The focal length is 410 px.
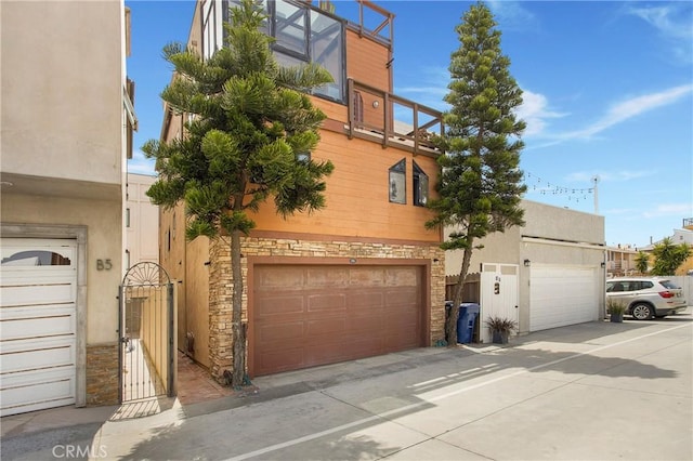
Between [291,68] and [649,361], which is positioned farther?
[649,361]

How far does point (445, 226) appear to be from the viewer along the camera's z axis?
41.2 feet

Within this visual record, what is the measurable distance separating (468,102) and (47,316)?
11195mm

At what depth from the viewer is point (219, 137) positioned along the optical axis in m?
6.45

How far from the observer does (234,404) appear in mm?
6848

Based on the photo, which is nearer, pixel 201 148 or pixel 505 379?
pixel 201 148

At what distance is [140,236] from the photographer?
29.5 metres

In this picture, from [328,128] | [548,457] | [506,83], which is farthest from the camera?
[506,83]

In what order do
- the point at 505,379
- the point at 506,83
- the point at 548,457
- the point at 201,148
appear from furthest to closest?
the point at 506,83
the point at 505,379
the point at 201,148
the point at 548,457

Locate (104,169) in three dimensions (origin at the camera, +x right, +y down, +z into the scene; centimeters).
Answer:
(-349, -88, 590)

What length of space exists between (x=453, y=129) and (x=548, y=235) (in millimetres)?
6842

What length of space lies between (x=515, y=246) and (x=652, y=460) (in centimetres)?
1020

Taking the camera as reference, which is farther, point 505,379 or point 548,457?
point 505,379

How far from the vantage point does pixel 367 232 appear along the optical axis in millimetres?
10469

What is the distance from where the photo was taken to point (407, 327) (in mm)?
11406

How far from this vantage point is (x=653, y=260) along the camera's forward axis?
31.3 meters

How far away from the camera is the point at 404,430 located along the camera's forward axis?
223 inches

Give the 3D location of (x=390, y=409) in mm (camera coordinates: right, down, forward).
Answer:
(699, 2857, 6531)

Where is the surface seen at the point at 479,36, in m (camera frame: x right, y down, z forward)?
(3.88, -5.69, 11.99)

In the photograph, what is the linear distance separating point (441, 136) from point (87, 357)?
10.1 m

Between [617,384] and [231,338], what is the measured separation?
7.40 metres

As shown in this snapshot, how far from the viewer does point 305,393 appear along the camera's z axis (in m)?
7.47

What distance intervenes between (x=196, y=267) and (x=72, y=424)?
14.9 feet
